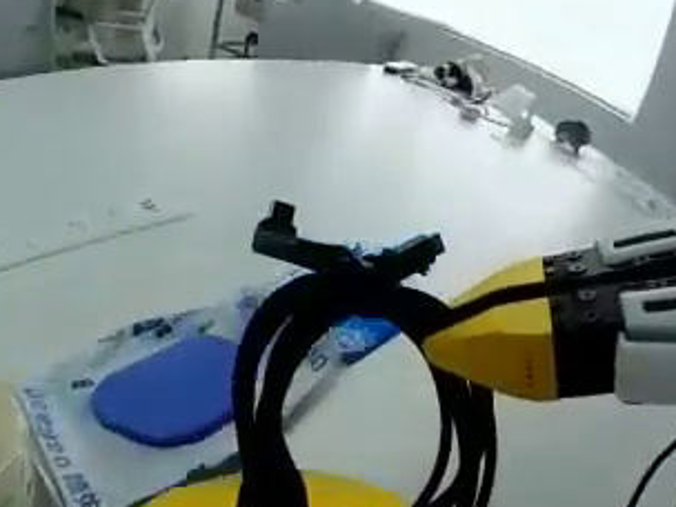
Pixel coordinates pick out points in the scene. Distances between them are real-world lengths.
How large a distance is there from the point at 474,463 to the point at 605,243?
0.301 feet

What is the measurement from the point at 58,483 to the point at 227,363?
0.143 meters

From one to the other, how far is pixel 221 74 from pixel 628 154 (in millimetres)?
1854

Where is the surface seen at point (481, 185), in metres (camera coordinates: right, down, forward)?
(0.254, -0.119, 0.794)

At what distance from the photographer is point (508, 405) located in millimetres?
373

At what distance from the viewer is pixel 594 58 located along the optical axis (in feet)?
6.089

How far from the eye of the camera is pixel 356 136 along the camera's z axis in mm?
814

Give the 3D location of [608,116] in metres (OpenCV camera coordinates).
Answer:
(1.285, -0.636, 1.875)

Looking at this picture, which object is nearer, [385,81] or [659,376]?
[659,376]

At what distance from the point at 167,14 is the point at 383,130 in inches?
127.27

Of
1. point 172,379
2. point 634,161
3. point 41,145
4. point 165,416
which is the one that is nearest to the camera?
point 165,416

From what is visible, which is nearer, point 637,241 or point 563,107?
point 637,241

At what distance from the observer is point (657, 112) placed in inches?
67.09

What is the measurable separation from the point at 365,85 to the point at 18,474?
1202mm

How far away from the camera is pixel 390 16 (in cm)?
244.9

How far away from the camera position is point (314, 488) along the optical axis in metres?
0.093

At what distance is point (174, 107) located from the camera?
2.391 feet

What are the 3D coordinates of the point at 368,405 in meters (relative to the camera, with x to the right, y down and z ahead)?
(0.024, 0.112, 0.335)

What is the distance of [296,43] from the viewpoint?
1.659 metres

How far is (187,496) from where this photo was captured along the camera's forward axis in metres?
0.086

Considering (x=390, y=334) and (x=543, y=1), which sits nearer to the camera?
(x=390, y=334)

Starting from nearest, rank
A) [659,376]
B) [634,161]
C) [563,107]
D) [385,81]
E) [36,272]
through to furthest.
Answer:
[659,376] → [36,272] → [385,81] → [634,161] → [563,107]

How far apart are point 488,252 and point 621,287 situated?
1.568 ft
